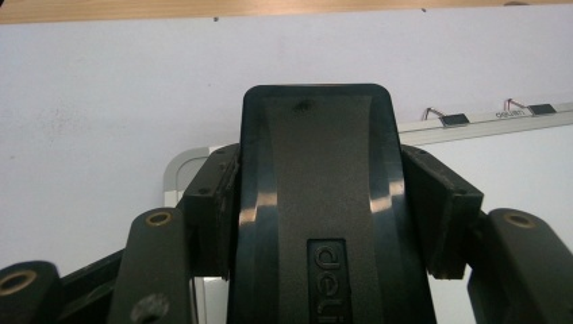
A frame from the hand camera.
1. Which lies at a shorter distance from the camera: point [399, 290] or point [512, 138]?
point [399, 290]
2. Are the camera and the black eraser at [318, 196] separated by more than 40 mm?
yes
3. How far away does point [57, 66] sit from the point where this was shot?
about 207 mm
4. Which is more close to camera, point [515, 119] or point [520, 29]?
point [515, 119]
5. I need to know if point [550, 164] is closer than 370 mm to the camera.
yes
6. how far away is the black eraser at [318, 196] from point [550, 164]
about 188 mm
